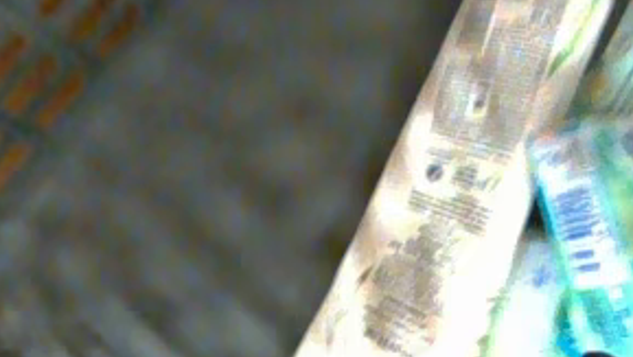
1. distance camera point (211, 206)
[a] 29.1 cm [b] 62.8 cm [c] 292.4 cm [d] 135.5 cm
[a]
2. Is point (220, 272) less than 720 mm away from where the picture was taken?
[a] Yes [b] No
[a]
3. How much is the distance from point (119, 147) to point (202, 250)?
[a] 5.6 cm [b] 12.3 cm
[a]
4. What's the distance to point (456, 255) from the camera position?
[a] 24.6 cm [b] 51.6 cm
[a]
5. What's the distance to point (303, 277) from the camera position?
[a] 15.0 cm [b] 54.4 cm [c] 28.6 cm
[c]
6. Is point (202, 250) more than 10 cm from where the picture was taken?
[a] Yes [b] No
[a]
